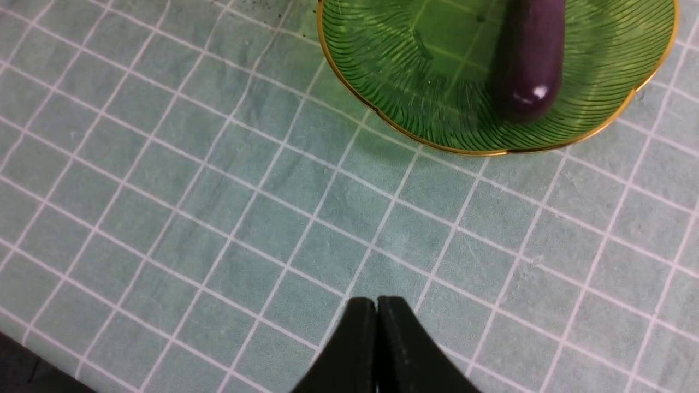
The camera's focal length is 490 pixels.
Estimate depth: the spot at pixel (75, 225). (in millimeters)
371

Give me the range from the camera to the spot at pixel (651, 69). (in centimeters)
32.9

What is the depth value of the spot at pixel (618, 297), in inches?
13.2

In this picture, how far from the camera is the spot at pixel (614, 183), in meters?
0.350

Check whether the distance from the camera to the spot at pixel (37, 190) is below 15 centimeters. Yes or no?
No

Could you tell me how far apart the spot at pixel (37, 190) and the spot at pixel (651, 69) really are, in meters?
0.448

